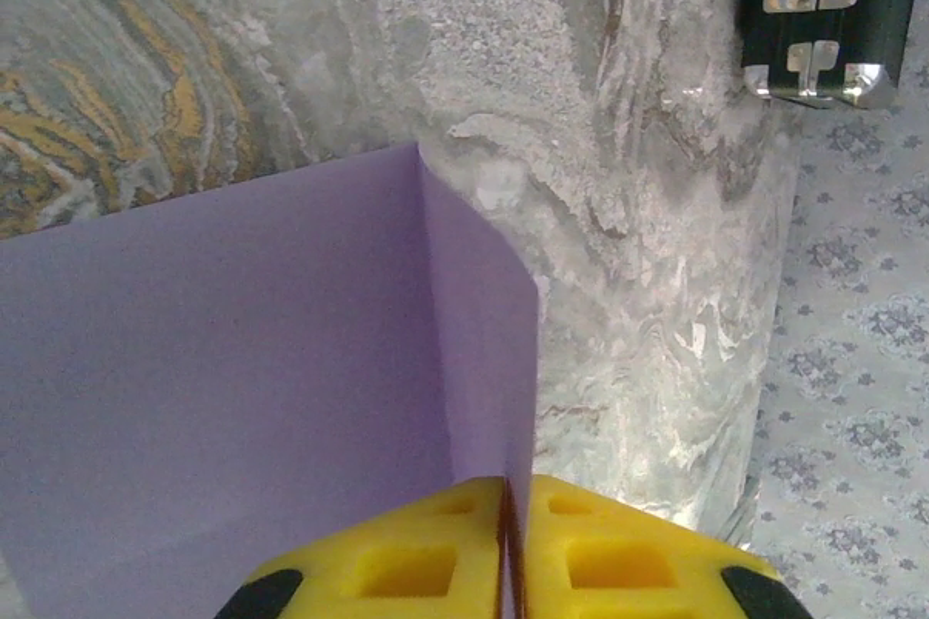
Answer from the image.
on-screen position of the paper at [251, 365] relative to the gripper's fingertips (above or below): Above.
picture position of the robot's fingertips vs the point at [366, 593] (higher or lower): Higher.
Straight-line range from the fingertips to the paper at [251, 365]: 5.4 cm.
